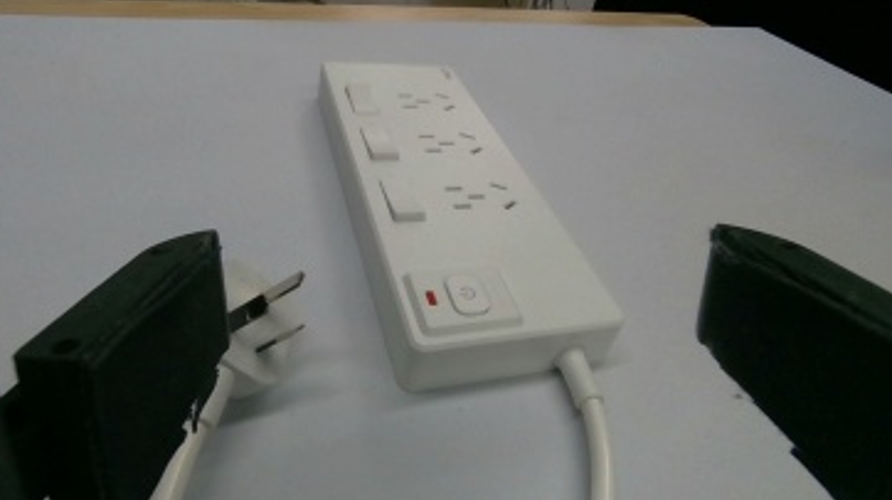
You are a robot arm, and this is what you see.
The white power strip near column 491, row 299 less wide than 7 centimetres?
No
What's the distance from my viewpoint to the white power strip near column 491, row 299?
Close to 19.5 centimetres.
